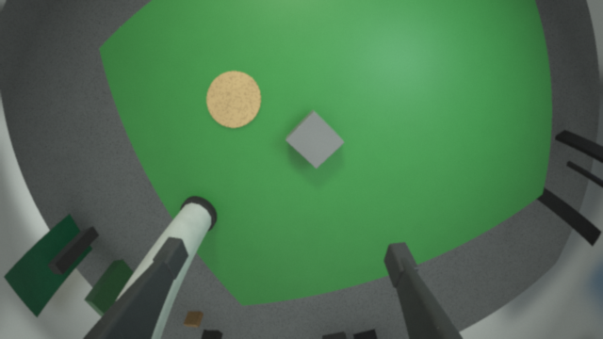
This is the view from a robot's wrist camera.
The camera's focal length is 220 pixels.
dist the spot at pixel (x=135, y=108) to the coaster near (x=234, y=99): 9.6in
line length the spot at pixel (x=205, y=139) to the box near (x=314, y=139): 8.4in
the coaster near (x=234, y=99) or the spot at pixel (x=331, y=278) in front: the coaster near (x=234, y=99)
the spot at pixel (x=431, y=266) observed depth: 64.9in
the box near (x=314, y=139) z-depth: 14.3in
